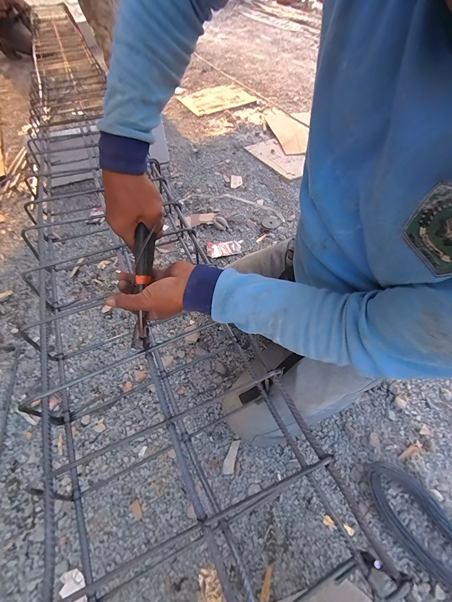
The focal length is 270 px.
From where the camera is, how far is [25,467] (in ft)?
1.998

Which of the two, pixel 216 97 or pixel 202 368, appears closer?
pixel 202 368

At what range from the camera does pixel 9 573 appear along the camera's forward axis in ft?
1.677

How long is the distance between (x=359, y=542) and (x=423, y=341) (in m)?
0.527

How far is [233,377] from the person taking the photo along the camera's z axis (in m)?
0.724

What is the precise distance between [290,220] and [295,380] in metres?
0.788

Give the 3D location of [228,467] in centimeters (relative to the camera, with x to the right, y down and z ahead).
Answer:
(0.6, 37.2, 59.7)

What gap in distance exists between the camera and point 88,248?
1012 mm

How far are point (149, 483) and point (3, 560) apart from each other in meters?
0.292

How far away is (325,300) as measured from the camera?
321 mm

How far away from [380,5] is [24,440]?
3.008ft

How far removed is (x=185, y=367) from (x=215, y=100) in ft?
6.049

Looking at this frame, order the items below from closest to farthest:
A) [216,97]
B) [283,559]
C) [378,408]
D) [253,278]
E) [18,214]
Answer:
[253,278] < [283,559] < [378,408] < [18,214] < [216,97]

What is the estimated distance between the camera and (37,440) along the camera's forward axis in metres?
0.642

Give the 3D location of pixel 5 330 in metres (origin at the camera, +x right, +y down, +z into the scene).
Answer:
(-0.666, 0.090, 0.808)

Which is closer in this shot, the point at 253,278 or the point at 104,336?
the point at 253,278

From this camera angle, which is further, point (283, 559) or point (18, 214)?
point (18, 214)

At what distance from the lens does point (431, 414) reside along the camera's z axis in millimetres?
652

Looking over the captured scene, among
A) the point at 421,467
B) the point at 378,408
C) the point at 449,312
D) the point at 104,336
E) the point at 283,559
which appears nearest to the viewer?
the point at 449,312

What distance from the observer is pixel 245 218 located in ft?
3.627

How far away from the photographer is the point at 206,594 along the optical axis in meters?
0.486

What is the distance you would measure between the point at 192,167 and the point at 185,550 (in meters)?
1.420

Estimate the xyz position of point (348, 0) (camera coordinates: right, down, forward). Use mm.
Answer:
(86, -213, 189)
